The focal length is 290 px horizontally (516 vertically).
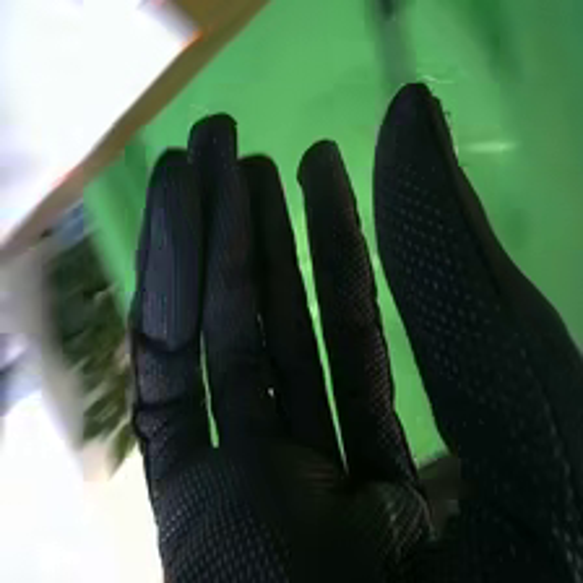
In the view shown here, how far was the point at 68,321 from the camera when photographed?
2.514m

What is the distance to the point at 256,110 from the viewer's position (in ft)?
3.737

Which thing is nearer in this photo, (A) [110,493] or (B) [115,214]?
(B) [115,214]

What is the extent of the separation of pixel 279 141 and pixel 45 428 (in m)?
2.659

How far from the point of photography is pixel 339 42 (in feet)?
3.594

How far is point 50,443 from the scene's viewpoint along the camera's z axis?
2.507 metres

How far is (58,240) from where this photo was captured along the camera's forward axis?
97.31 inches

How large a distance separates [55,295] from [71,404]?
555 mm

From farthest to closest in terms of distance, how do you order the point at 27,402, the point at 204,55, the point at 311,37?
the point at 27,402 → the point at 311,37 → the point at 204,55

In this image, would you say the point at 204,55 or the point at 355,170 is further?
the point at 355,170

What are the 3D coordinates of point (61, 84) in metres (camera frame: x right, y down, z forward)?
(-0.176, -0.087, 0.220)

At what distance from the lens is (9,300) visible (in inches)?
86.18

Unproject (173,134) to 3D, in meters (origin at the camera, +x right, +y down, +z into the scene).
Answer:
(-0.477, -0.344, 1.152)

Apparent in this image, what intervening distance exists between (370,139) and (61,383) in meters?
2.834

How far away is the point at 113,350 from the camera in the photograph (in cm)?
259.9

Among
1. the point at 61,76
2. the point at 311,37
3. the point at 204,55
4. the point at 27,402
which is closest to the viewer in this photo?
the point at 61,76

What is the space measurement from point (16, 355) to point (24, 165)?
2.726m

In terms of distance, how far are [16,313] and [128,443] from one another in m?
1.027

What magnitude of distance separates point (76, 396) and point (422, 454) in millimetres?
2795

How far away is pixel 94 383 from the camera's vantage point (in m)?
2.587

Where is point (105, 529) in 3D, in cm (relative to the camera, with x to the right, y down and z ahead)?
(-172.6, 123.6, 266.2)

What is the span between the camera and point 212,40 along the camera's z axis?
311 mm

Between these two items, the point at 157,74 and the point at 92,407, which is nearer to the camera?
the point at 157,74
